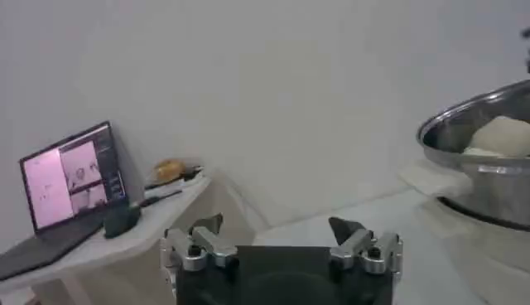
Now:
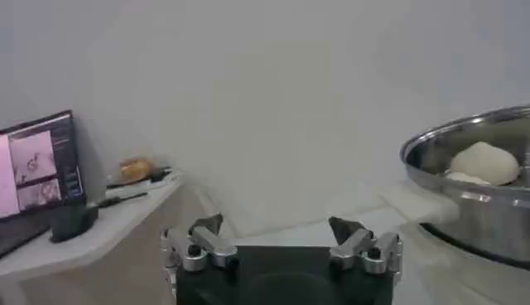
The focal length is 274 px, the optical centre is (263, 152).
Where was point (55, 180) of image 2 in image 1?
[101, 185]
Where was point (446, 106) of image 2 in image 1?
[468, 83]
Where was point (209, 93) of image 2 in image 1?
[231, 93]
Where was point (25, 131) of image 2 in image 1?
[72, 143]
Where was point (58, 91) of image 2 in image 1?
[96, 105]
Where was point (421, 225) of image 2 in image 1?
[439, 199]
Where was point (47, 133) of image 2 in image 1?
[90, 143]
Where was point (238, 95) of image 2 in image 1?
[258, 93]
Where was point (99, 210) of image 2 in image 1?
[141, 208]
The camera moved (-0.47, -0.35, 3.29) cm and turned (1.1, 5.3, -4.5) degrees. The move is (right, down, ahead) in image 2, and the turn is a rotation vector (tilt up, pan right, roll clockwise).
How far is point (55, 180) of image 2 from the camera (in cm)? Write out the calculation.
Match in image 1: (101, 185)
Lens distortion: small
With the camera's turn undone = (101, 185) rotated by (-1.1, -5.3, 4.5) degrees = (62, 178)
Parallax in x = 62 - 55 = 7 px, too small to triangulate
Depth ~ 72.8 cm
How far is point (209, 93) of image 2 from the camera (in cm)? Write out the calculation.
Match in image 1: (231, 93)
Lens distortion: small
With the camera's turn undone = (231, 93) rotated by (-1.1, -5.3, 4.5) degrees = (210, 94)
Parallax in x = 210 - 209 = 1 px, too small to triangulate
Depth ~ 67.9 cm
